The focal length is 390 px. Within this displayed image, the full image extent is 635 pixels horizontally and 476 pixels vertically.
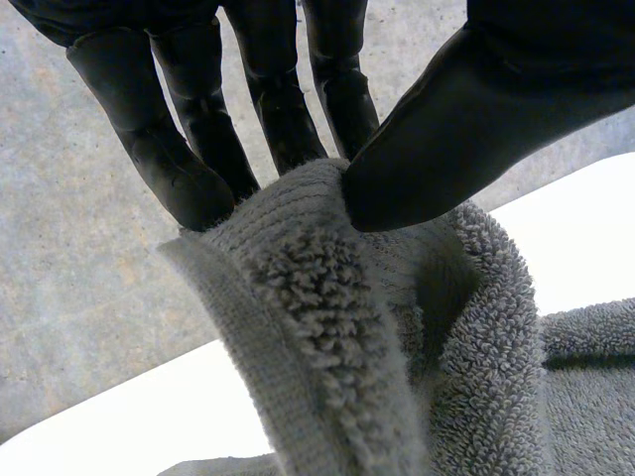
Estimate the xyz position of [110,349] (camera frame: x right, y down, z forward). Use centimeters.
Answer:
(-30.8, 16.1, 57.3)

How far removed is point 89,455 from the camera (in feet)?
1.32

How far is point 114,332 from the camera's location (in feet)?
1.88

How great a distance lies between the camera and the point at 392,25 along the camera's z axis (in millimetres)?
670

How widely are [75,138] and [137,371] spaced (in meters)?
0.35

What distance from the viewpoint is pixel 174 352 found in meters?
0.60

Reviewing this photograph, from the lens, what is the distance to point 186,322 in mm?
602

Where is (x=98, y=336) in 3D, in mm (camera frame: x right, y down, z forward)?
(-322, 140, 567)

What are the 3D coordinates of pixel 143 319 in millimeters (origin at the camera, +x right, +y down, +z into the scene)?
(-263, 118, 583)

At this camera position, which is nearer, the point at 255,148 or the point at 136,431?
the point at 136,431

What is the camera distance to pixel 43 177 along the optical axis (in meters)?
0.54

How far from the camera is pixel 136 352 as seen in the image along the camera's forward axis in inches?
22.97

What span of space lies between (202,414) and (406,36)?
667 millimetres

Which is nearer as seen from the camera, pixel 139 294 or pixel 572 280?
pixel 572 280

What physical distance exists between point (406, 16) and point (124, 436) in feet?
2.47

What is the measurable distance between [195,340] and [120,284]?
0.14 metres

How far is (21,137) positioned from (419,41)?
0.64 m

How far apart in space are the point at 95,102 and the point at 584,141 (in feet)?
3.01

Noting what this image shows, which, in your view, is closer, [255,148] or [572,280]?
[572,280]

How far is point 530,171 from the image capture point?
777 millimetres

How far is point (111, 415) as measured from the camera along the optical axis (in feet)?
1.58
